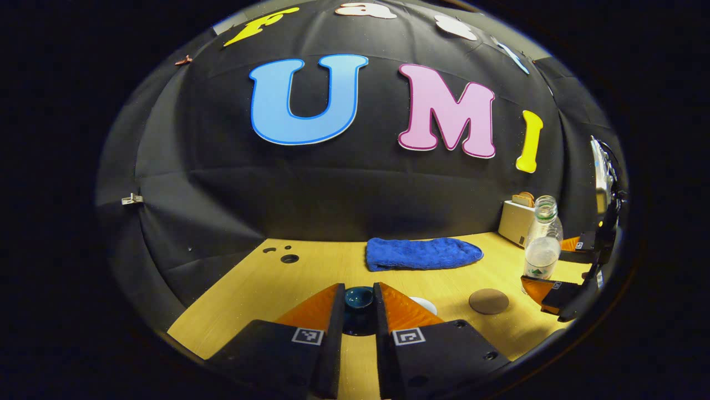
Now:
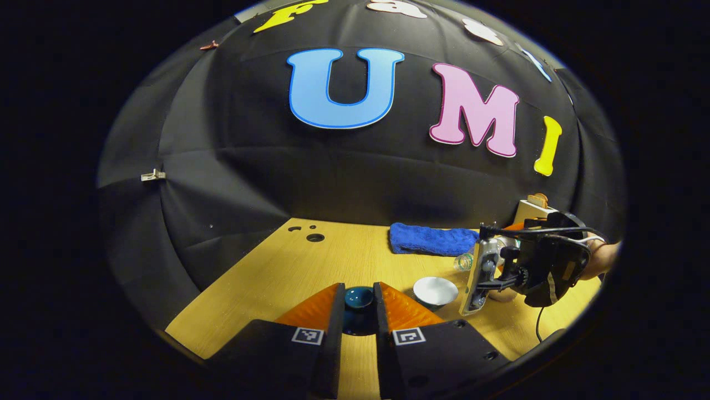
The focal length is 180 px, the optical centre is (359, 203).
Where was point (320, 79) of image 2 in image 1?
[281, 93]
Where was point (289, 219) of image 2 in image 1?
[264, 240]
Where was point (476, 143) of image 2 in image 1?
[450, 147]
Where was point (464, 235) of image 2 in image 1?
[447, 245]
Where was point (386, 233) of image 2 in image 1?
[363, 249]
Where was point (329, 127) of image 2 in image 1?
[291, 143]
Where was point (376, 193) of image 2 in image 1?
[348, 208]
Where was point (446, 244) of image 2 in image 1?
[427, 256]
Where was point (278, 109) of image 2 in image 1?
[242, 127]
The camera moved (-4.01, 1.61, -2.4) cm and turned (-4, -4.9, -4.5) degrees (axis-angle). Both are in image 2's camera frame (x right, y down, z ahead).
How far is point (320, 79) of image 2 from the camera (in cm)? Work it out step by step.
Same point in image 1: (281, 93)
Lens distortion: too large to triangulate
Estimated depth ≈ 36.3 cm
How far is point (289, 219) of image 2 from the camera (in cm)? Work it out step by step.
Same point in image 1: (264, 240)
Lens distortion: too large to triangulate
Estimated depth ≈ 66.1 cm
